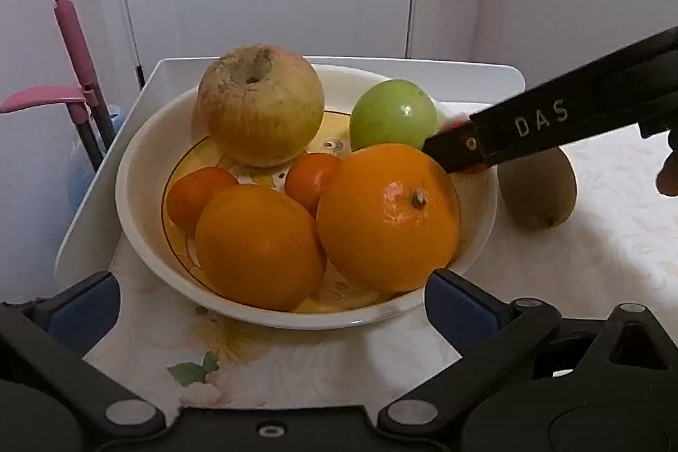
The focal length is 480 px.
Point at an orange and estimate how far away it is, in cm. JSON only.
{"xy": [390, 207], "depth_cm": 17.4}
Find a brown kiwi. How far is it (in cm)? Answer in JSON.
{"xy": [540, 186], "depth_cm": 23.9}
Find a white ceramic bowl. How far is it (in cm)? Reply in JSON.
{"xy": [166, 134], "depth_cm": 29.0}
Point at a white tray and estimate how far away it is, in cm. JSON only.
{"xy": [95, 232], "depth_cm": 23.0}
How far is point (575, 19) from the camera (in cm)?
67.0
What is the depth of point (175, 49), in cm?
131.5
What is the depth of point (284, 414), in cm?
6.3
